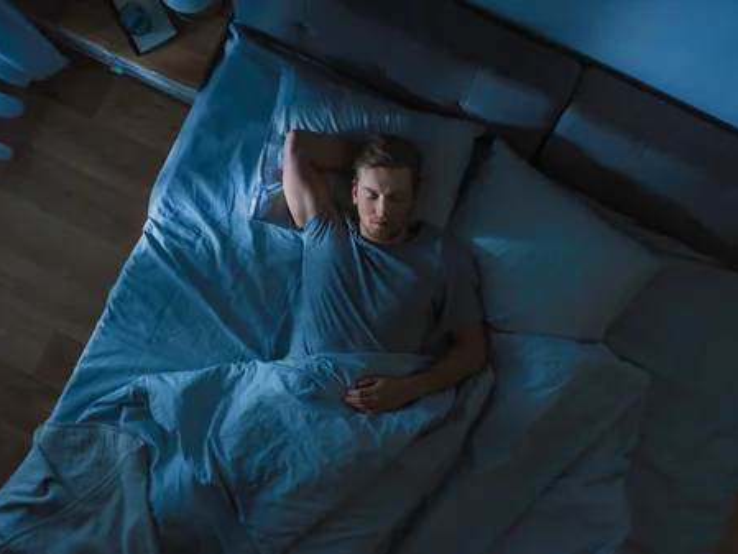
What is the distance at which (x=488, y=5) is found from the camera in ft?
5.08

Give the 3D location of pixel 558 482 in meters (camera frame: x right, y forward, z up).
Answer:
(0.43, 1.46, -0.46)

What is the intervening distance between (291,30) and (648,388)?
4.08 feet

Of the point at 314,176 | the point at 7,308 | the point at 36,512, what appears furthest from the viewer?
the point at 7,308

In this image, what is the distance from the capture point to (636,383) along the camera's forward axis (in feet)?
4.90

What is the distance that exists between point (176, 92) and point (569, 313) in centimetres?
127

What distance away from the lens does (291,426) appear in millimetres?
1344

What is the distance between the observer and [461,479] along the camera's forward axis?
1417 mm

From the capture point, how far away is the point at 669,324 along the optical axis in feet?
5.25

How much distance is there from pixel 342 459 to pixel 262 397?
22 centimetres

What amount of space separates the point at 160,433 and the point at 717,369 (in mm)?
1318

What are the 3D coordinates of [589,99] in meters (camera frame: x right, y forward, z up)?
(0.52, 1.51, 0.42)

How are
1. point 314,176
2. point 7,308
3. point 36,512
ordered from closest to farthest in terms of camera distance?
point 36,512, point 314,176, point 7,308

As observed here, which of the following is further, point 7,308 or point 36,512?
point 7,308

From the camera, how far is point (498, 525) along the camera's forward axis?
1414 millimetres

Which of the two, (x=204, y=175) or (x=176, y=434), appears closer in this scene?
(x=176, y=434)

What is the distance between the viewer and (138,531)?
50.3 inches

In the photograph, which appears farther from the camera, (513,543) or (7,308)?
(7,308)

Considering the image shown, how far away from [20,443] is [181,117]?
107 cm

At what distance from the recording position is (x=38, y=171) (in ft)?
6.56

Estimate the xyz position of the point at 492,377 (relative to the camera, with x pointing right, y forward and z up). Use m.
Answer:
(0.29, 1.50, -0.23)

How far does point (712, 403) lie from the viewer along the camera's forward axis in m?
1.57

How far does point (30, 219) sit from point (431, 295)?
128 centimetres
